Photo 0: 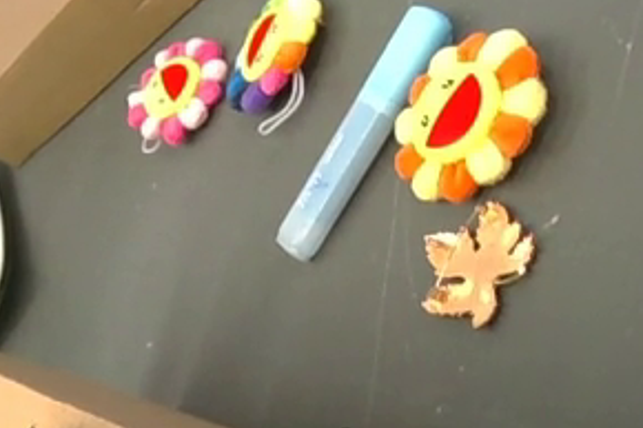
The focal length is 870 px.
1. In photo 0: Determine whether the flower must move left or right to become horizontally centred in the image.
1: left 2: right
1
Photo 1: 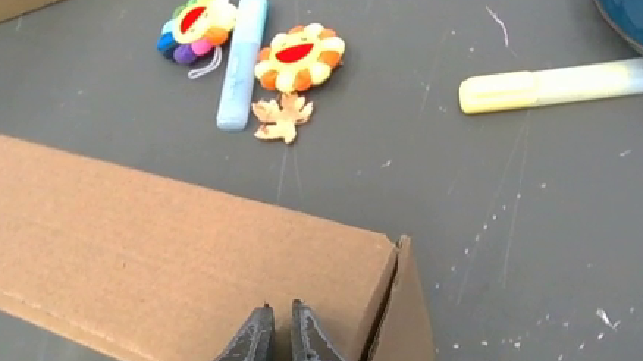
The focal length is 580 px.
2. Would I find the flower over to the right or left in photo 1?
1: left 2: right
1
